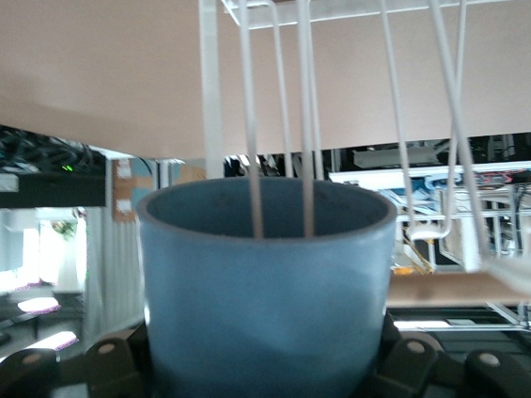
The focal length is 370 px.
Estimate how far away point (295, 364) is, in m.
0.09
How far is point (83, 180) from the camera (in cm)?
78.5
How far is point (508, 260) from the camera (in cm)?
14.4
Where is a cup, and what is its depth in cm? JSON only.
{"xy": [272, 318], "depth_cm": 8.4}
